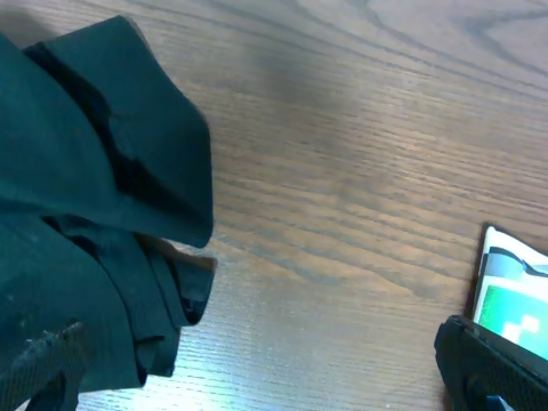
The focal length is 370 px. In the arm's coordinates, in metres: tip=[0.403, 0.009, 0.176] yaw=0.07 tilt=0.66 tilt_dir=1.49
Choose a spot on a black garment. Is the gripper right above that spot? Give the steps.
Black garment: at (0, 230)
Where the gripper would land: (231, 300)
Gap right in the picture ≈ -0.144 m
Gap up in the picture ≈ 0.042 m
Picture right, in the arm's axes = (cos(yaw), sin(yaw)) = (cos(0.07), sin(0.07)) = (0.998, 0.070)
Picture up, in the arm's axes = (-sin(yaw), cos(yaw)) = (-0.070, 0.998)
Move = gap right × picture right + gap up × picture up = -0.144 × (0.998, 0.070) + 0.042 × (-0.070, 0.998) = (-0.147, 0.032) m
Goal = tip + move = (0.403, 0.009) + (-0.147, 0.032) = (0.256, 0.041) m
Length of the move = √((-0.147)² + 0.032²) = 0.150 m
Lined up (within 0.02 m)? 0.150 ≥ 0.02, so no
